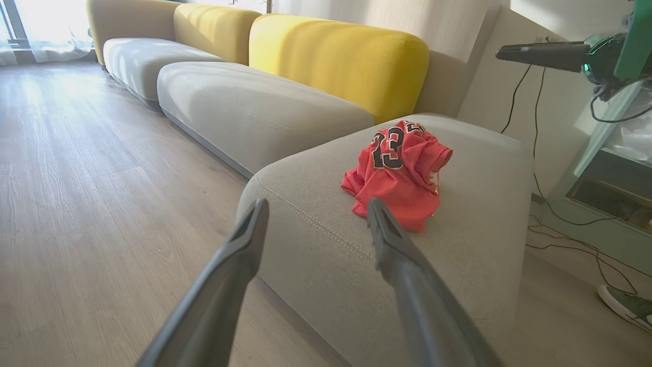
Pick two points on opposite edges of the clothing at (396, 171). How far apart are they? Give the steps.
Physical size ≈ 14.6 cm
Edges: (358, 160), (438, 185)
Size in pixels = √((438 - 358)² + (185 - 160)²) = 84 px
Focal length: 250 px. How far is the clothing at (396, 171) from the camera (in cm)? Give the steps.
Distance from the camera = focal length · physical size / size in pixels = 250 · 14.6 / 84 = 43.5 cm
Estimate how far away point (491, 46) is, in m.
1.205
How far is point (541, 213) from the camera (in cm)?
117.1
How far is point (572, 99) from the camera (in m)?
1.073
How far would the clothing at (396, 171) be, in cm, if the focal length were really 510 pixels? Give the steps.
Distance from the camera = focal length · physical size / size in pixels = 510 · 14.6 / 84 = 88.6 cm
